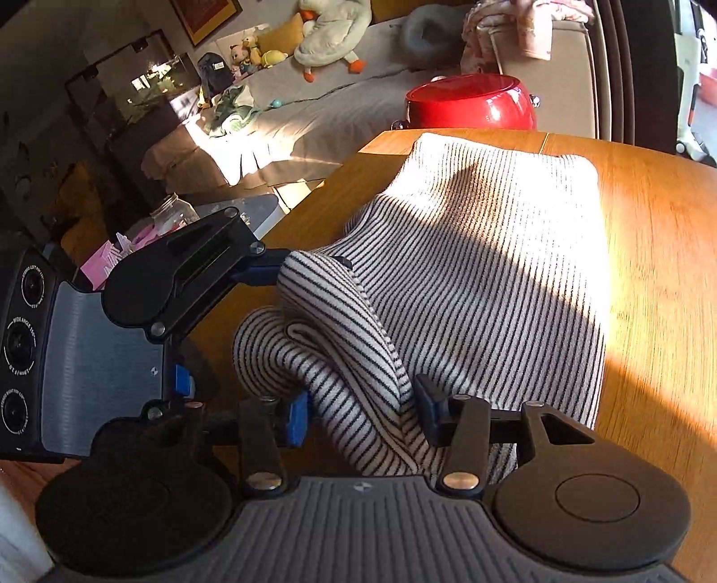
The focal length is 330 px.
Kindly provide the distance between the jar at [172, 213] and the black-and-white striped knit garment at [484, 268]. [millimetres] 791
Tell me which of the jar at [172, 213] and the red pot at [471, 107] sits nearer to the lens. red pot
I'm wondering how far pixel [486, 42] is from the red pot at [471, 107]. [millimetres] 376
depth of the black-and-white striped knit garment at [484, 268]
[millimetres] 193
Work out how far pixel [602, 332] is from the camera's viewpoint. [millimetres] 148
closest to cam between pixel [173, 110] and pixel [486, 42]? pixel [486, 42]
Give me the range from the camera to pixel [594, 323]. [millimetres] 152
